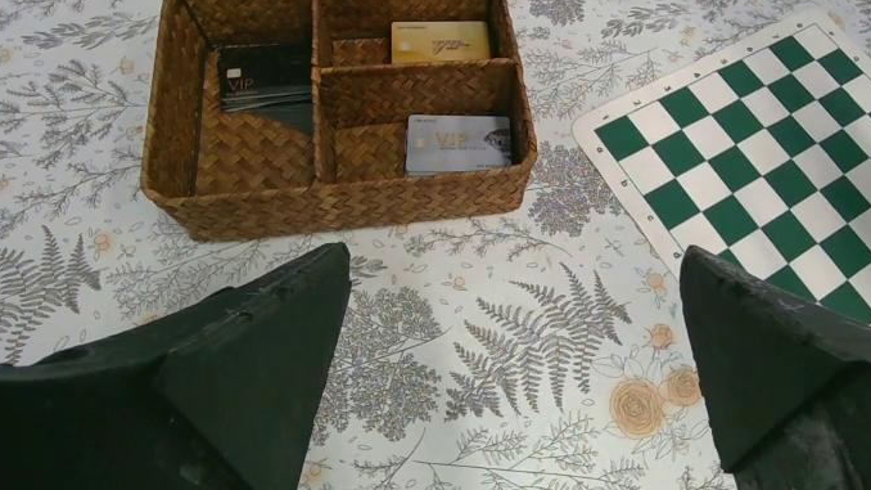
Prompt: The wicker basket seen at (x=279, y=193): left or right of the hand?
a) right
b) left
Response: b)

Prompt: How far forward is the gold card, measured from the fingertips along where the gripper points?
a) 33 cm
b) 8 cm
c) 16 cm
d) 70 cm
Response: a)

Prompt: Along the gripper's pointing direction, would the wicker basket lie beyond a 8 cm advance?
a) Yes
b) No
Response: a)

